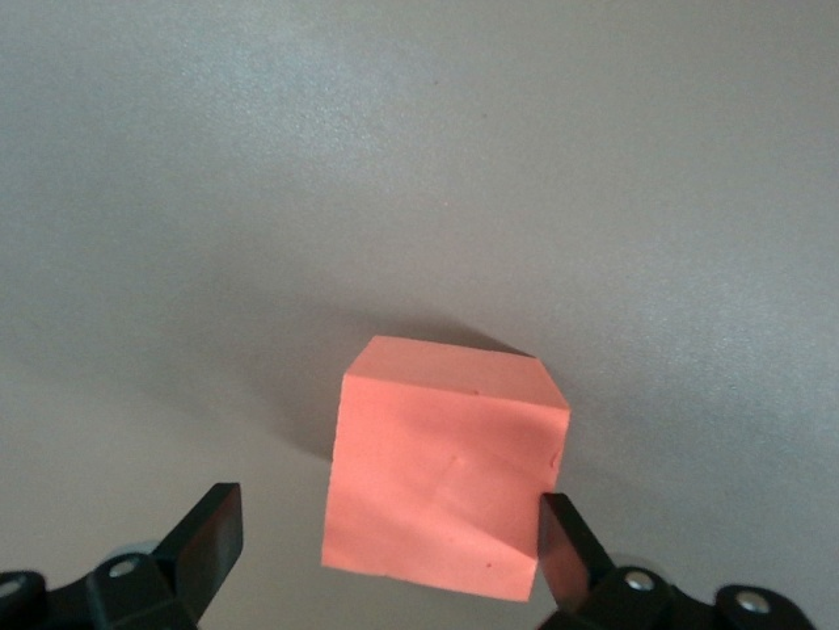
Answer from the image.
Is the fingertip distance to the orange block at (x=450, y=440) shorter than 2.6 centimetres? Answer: no
